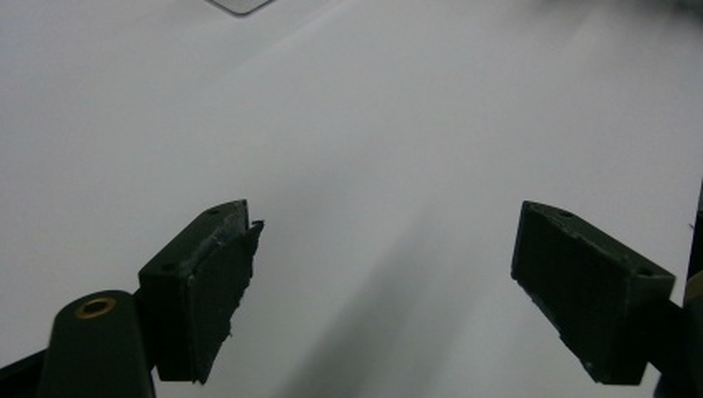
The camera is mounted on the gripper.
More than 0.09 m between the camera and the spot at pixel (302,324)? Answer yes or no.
yes

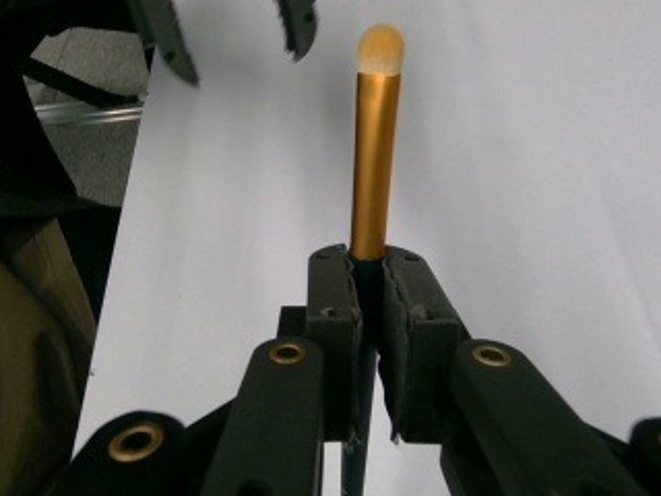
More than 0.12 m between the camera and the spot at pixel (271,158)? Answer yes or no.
yes

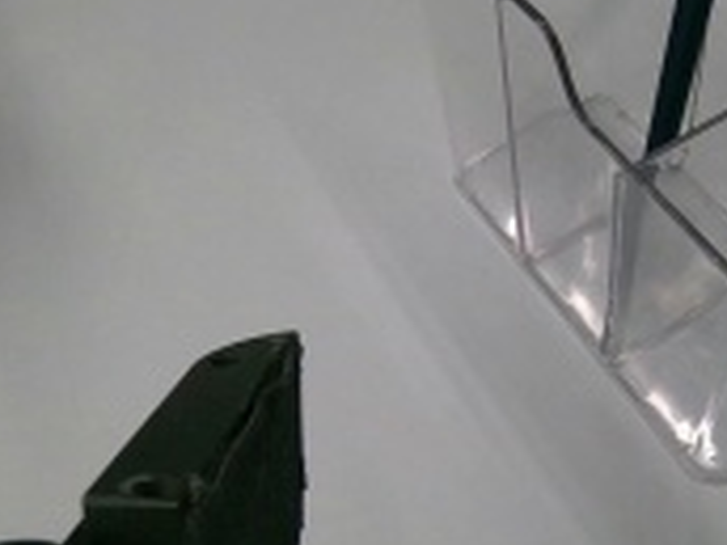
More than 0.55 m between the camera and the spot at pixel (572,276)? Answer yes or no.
no

